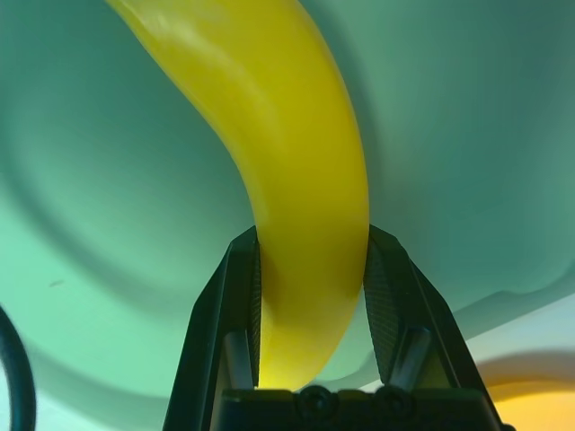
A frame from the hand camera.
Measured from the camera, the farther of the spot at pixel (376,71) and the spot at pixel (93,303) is the spot at pixel (93,303).
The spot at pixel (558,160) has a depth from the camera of 13.3 cm.
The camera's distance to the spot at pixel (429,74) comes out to 11.8 cm.
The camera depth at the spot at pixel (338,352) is 16.7 cm.
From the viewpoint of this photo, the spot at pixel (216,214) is 13.6 cm away.
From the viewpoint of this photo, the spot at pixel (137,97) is 11.7 cm away.
